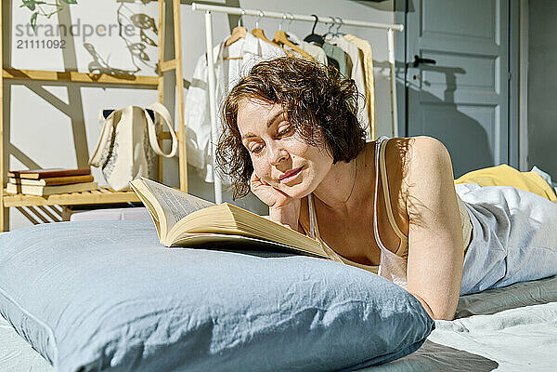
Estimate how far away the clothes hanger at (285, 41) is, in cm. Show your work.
Opposite edges: (284, 14), (311, 60)
Physical span ≈ 25.5 cm
Span in pixels = √((311 − 284)² + (60 − 14)²) = 53 px
Focal length ≈ 580 px
Distance from the camera = focal length × physical span ÷ span in pixels = 580 × 25.5 ÷ 53 = 279.1 cm
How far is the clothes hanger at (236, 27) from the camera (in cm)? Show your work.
Opposite edges: (234, 12), (230, 44)
Physical span ≈ 15.1 cm
Span in pixels = √((234 − 230)² + (44 − 12)²) = 32 px
Distance from the camera = focal length × physical span ÷ span in pixels = 580 × 15.1 ÷ 32 = 273.7 cm
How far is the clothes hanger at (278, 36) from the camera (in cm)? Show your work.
Opposite edges: (253, 28), (295, 50)
Physical span ≈ 22.2 cm
Span in pixels = √((295 − 253)² + (50 − 28)²) = 47 px
Distance from the camera = focal length × physical span ÷ span in pixels = 580 × 22.2 ÷ 47 = 274.0 cm
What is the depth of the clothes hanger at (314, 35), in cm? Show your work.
Opposite edges: (316, 15), (307, 42)
Physical span ≈ 14.2 cm
Span in pixels = √((316 − 307)² + (42 − 15)²) = 28 px
Distance from the camera = focal length × physical span ÷ span in pixels = 580 × 14.2 ÷ 28 = 294.1 cm
